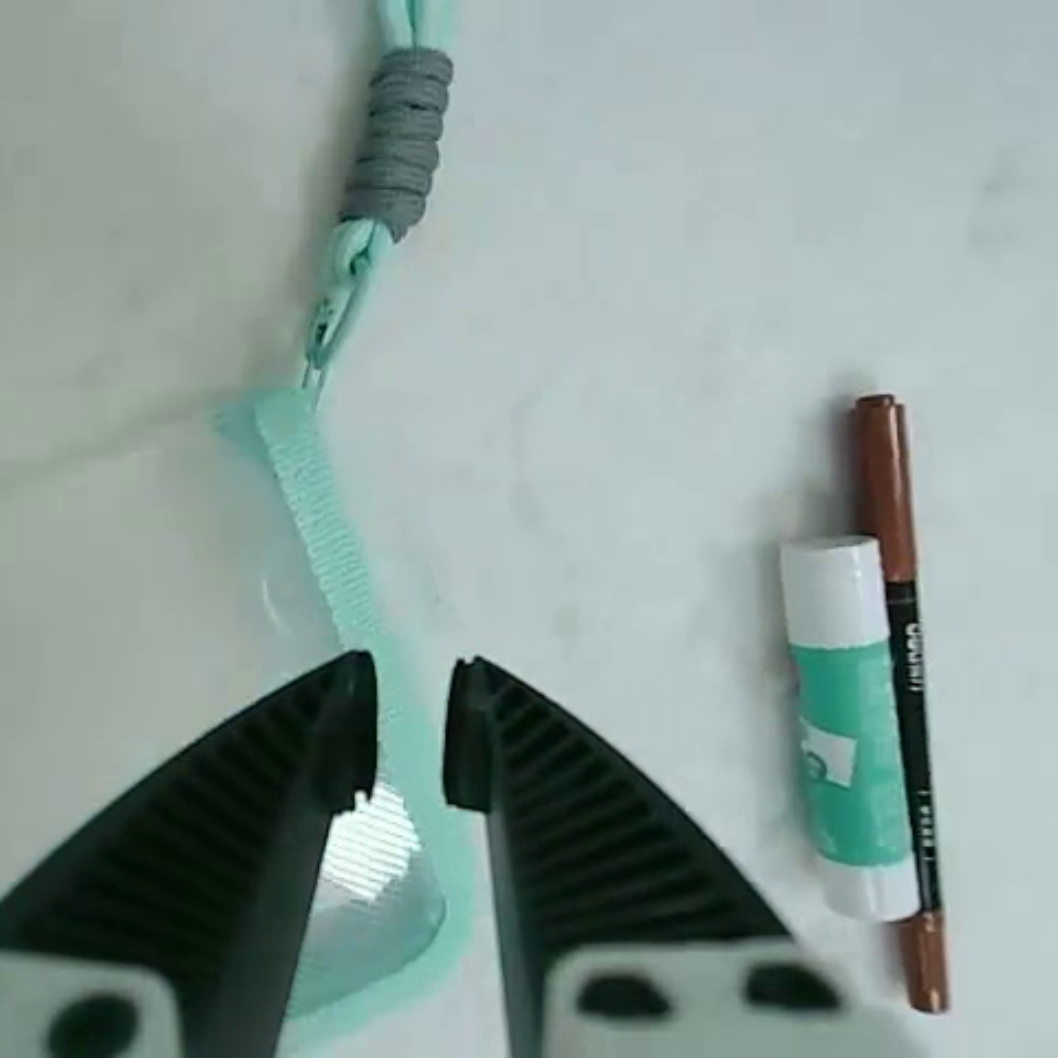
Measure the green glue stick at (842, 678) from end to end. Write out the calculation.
True size ≈ 8.5 cm
Endpoints: (827, 538), (870, 919)
Size in pixels = √((870 − 827)² + (919 − 538)²) = 383 px
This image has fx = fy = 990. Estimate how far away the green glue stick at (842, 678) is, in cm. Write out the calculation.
Distance = focal length × true size / size in pixels = 990 × 8.5 / 383 = 22.0 cm
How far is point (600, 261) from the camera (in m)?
0.22
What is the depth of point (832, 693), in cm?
21.7
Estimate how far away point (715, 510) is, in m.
0.23
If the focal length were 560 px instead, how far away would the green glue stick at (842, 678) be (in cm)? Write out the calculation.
Distance = focal length × true size / size in pixels = 560 × 8.5 / 383 = 12.4 cm
